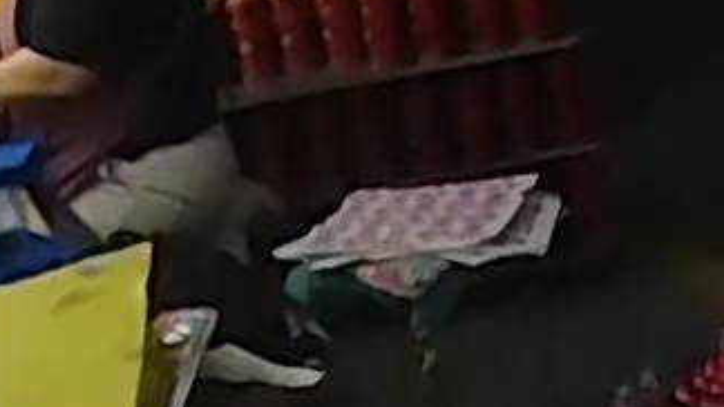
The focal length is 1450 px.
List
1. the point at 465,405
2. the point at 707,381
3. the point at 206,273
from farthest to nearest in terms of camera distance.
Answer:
the point at 465,405
the point at 206,273
the point at 707,381

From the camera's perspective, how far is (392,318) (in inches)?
80.14

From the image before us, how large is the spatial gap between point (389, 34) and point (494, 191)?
18.99 inches

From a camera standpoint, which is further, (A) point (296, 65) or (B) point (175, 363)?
(A) point (296, 65)

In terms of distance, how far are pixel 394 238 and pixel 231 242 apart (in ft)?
1.414

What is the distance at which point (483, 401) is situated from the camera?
7.370ft

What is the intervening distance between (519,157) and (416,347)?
934 millimetres

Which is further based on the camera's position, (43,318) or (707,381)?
(43,318)

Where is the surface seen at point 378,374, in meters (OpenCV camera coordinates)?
(0.025, 0.248, 2.123)

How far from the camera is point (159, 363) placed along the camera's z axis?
1.048 metres

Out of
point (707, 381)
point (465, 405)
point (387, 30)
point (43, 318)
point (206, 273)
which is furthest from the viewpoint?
point (387, 30)

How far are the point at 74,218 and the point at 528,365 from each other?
2.357 feet

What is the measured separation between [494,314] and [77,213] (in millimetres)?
611

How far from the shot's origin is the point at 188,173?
7.173ft

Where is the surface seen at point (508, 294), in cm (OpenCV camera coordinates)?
(20.9, 12.9, 207.4)

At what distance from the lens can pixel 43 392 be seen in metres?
0.941

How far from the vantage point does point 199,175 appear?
2211mm

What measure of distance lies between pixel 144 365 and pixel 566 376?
138.2 centimetres

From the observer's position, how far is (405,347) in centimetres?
210.0

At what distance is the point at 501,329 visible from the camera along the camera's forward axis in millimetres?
2153

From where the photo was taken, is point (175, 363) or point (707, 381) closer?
point (707, 381)

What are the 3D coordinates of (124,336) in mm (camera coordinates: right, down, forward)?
(-164, 92, 1026)

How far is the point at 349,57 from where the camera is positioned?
8.380ft
